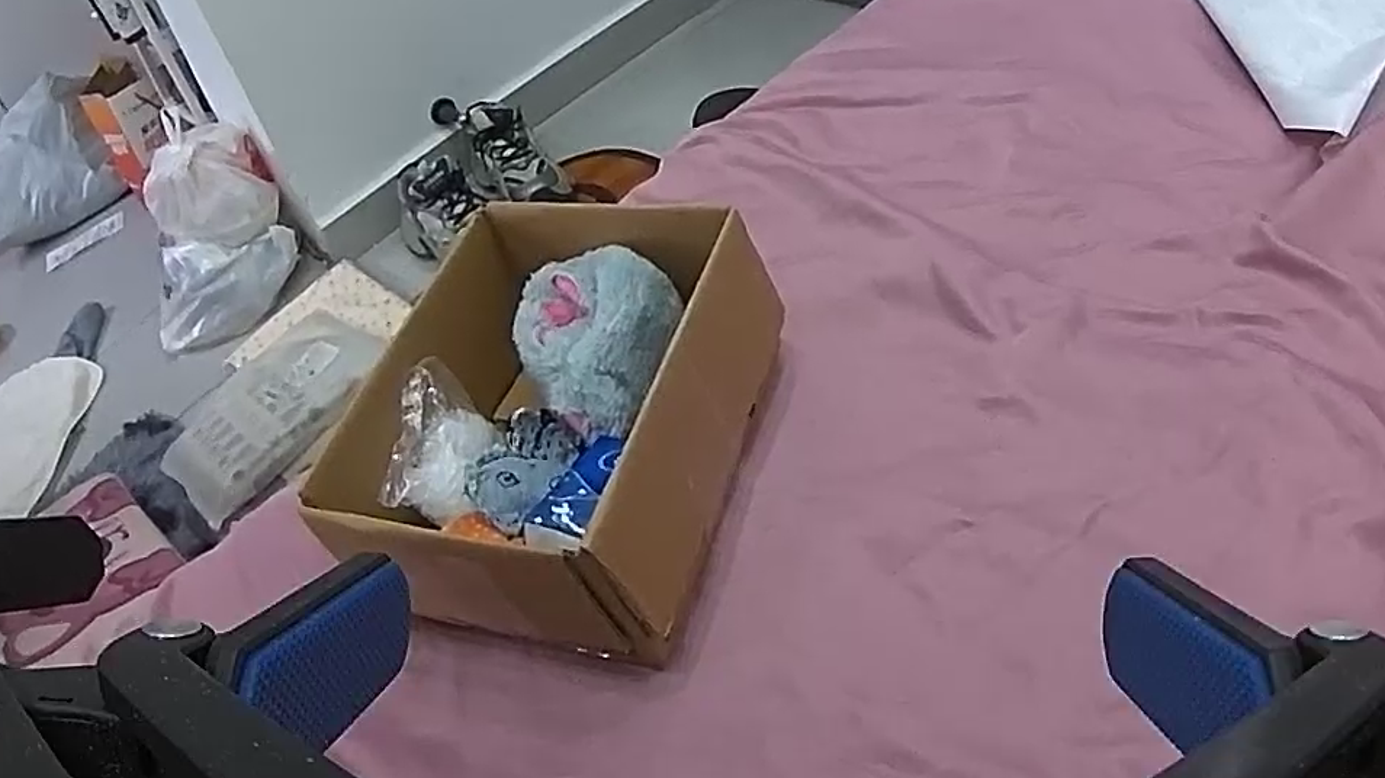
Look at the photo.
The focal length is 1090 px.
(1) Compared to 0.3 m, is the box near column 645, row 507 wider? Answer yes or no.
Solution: no
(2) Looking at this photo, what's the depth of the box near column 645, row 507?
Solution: roughly 0.413 m
